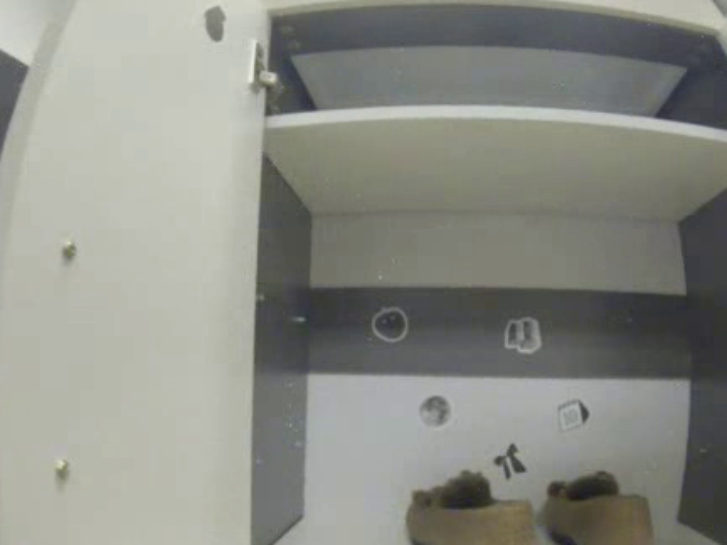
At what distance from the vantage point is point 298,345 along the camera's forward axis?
64.9cm

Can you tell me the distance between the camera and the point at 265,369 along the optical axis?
0.514 metres

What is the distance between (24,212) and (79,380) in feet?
0.279

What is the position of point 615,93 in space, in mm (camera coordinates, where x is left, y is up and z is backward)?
(-353, 300, -657)

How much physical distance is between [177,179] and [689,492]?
0.688 meters

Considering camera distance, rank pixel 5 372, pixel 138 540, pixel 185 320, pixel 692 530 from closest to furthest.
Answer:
pixel 5 372, pixel 138 540, pixel 185 320, pixel 692 530

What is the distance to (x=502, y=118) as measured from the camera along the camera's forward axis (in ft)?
1.561

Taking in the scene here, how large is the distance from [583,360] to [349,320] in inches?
12.27

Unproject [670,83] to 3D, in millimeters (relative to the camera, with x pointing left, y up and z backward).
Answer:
(-419, 315, -603)

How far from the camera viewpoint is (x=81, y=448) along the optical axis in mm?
195

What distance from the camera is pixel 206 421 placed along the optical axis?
1.056 feet

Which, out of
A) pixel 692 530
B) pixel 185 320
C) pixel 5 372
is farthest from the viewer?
pixel 692 530

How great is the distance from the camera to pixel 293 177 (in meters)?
0.620

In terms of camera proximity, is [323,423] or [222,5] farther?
[323,423]

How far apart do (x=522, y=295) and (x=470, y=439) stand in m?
0.220

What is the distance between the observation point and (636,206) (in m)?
0.635

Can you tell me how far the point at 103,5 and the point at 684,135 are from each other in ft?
1.615

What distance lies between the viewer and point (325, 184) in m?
0.641

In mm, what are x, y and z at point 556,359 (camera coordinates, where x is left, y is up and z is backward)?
(-248, -114, -648)

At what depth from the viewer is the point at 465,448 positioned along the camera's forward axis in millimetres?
633

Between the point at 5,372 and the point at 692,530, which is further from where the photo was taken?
the point at 692,530

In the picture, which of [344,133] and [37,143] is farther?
[344,133]

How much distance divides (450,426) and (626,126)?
45.0 centimetres
